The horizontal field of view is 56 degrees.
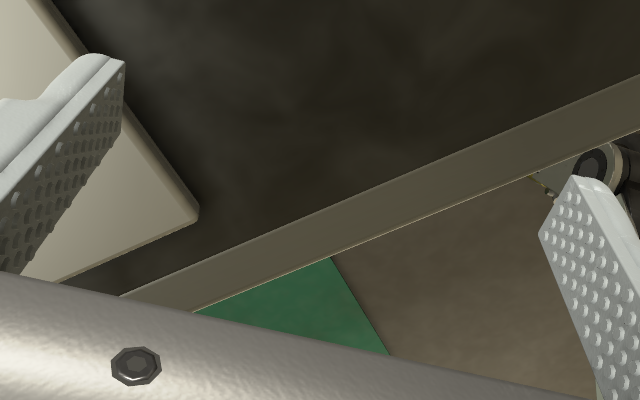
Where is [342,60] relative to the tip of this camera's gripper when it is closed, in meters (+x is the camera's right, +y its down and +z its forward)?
(0.006, -0.066, 0.186)

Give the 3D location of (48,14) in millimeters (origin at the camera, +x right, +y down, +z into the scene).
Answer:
(-134, -92, 300)

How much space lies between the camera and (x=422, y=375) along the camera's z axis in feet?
0.22

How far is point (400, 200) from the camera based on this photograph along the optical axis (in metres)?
0.39

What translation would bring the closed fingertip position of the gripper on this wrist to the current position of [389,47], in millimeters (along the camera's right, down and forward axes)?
(32, -73, 184)

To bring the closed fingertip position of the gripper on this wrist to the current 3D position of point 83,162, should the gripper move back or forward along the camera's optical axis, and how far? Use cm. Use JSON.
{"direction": "back", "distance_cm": 2.6}

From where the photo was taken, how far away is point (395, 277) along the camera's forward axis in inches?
61.25

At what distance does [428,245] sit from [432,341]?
0.34 m

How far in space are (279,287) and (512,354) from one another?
721mm

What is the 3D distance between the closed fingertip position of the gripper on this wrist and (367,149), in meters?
0.22

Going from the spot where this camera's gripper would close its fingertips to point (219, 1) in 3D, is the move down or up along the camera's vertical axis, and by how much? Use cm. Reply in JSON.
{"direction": "up", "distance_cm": 9.2}

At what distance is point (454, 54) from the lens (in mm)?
340

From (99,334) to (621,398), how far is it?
9.7 cm

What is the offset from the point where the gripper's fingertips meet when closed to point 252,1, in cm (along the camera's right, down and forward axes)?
(-4.2, -9.2, 16.6)

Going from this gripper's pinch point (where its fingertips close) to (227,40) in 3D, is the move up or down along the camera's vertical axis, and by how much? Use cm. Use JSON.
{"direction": "up", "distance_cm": 7.5}

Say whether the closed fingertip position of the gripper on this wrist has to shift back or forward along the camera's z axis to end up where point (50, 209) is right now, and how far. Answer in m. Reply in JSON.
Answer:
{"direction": "back", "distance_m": 0.040}

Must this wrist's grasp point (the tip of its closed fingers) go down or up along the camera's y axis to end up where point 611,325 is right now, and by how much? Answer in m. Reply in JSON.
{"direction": "down", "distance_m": 0.037}

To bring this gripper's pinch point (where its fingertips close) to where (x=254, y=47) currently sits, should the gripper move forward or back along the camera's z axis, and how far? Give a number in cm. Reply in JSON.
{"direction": "forward", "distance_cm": 17.9}

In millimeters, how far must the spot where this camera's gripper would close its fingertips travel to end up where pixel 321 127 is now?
211

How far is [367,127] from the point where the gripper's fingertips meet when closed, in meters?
0.21
